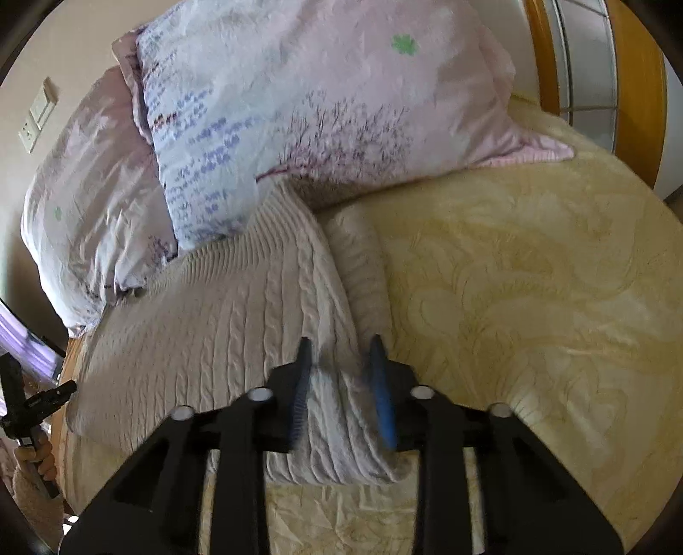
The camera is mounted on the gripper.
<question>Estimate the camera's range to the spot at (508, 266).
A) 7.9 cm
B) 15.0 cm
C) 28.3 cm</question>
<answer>B</answer>
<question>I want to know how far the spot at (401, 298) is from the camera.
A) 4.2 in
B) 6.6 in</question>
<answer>B</answer>
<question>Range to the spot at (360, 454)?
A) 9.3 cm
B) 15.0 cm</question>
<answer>A</answer>
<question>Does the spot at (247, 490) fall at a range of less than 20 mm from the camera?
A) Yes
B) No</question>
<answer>B</answer>
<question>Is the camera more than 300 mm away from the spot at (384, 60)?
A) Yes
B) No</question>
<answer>B</answer>
